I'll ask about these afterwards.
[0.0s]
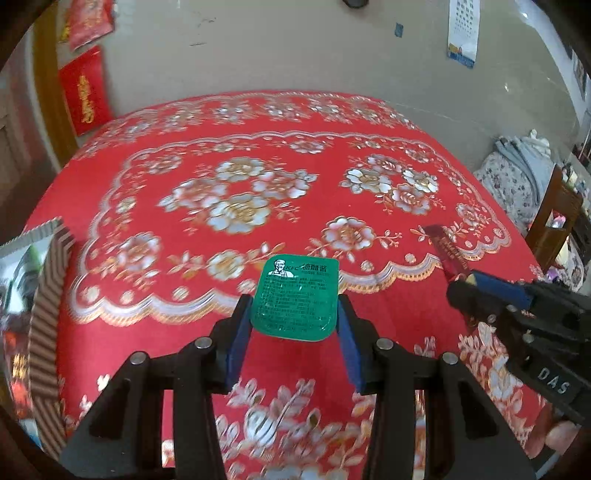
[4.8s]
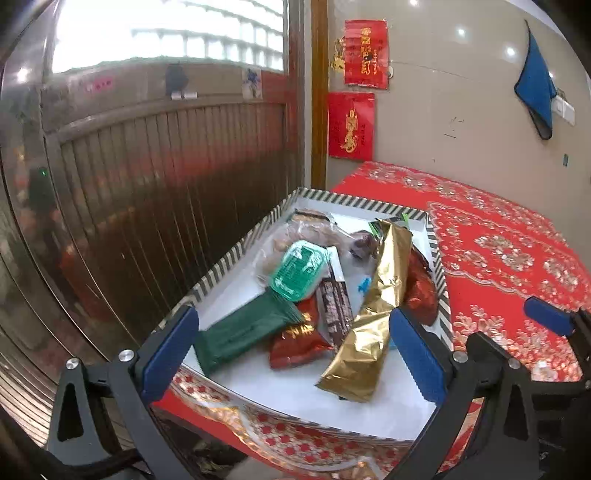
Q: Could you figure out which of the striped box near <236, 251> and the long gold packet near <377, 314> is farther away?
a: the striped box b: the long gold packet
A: a
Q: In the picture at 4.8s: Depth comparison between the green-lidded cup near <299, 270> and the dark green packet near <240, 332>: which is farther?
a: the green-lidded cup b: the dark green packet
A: a
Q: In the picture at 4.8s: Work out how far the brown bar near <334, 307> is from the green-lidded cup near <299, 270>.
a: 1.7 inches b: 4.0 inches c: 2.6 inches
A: a
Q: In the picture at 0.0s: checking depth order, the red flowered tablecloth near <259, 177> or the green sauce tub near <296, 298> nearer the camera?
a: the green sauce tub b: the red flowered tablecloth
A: a
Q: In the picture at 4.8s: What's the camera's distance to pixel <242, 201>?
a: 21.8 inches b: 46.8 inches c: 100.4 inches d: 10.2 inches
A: a
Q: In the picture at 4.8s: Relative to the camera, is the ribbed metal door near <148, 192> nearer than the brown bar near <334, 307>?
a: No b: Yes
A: a
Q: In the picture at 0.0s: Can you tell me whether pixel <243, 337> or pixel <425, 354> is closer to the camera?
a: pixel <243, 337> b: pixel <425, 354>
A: a
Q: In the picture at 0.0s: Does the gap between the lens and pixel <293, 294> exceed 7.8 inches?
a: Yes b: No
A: b
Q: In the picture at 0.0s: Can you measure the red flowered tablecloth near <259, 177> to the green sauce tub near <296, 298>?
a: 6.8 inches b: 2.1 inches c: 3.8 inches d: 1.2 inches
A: a
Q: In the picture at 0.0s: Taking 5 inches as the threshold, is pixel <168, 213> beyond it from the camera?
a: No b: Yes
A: b
